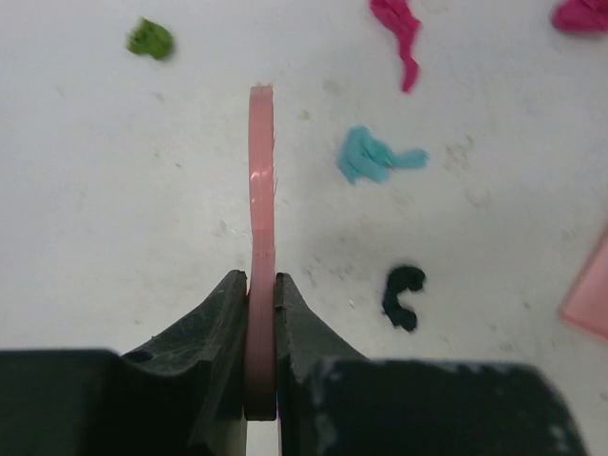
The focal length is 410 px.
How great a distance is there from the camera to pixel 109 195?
435mm

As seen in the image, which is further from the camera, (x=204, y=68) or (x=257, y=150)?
(x=204, y=68)

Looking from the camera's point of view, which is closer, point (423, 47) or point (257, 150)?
point (257, 150)

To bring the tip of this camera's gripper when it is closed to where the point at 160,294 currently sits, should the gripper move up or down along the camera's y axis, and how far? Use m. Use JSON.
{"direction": "down", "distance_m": 0.053}

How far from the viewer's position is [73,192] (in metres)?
0.438

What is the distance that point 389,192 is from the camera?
1.348 ft

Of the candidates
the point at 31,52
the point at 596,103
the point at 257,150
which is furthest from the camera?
the point at 31,52

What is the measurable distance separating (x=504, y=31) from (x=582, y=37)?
0.222 ft

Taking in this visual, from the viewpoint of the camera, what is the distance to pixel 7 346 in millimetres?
451

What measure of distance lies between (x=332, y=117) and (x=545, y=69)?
20.0cm

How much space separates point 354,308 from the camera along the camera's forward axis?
41.7 cm

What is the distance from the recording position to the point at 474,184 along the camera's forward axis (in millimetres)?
404

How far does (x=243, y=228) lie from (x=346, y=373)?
15.66 inches

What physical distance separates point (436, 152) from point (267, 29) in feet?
0.684

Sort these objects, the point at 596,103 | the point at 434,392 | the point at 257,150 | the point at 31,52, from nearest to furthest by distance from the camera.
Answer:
the point at 434,392 < the point at 257,150 < the point at 596,103 < the point at 31,52

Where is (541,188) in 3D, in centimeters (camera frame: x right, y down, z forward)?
(22.2, -3.7, 39.9)

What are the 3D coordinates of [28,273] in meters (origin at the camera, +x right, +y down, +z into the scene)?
(-0.316, 0.052, 0.446)

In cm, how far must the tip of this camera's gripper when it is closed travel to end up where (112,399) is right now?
11.6

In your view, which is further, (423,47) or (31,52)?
(31,52)

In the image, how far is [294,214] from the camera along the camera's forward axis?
41.9 cm

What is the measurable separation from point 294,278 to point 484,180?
206 mm

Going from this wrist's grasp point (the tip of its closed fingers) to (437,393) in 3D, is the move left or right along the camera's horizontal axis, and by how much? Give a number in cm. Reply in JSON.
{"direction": "right", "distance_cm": 2.5}

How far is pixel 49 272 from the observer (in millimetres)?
444

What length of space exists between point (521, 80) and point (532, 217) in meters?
0.129

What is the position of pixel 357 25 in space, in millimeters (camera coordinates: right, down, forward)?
(52, -199, 408)

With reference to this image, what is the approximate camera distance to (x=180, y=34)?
0.423 meters

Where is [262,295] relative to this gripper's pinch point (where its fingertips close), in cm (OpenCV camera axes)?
(0.3, 0.2, -2.6)
